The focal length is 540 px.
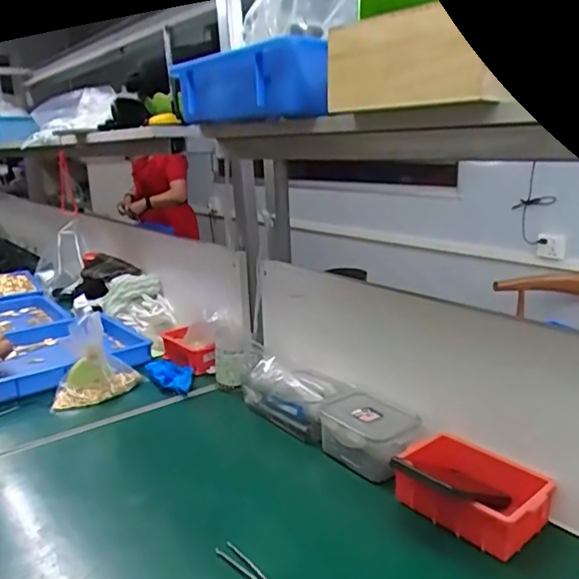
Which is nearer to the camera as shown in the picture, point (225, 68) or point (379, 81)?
point (379, 81)

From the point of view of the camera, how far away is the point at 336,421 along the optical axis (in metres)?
0.705

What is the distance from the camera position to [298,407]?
0.782m

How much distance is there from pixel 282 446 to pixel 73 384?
0.383 meters

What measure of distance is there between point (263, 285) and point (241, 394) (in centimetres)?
18.7

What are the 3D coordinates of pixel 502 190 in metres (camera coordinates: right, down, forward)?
(0.812, -0.376, 2.071)

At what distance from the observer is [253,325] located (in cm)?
95.0

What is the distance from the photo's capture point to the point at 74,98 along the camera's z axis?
1.394 meters

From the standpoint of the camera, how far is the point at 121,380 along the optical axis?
3.122ft

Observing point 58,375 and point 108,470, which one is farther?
point 58,375

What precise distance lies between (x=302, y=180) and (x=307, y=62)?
2.282 m

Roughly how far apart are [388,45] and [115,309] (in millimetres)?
969

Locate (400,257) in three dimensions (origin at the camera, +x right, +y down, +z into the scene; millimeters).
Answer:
(375, -107, 1841)

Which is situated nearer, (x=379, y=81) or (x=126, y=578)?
(x=379, y=81)

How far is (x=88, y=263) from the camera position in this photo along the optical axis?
1472 mm

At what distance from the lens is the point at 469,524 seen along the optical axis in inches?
21.92

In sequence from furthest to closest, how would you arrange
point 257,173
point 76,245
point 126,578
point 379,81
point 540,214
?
1. point 540,214
2. point 76,245
3. point 257,173
4. point 126,578
5. point 379,81

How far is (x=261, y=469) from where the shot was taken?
77.4 cm

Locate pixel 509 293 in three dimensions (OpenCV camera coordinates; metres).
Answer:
(0.772, 0.015, 1.904)

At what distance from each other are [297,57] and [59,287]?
1223 millimetres

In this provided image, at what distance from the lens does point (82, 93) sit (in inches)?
55.44

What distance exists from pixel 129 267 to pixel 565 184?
1529 mm

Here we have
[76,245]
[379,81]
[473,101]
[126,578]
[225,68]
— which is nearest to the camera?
[473,101]
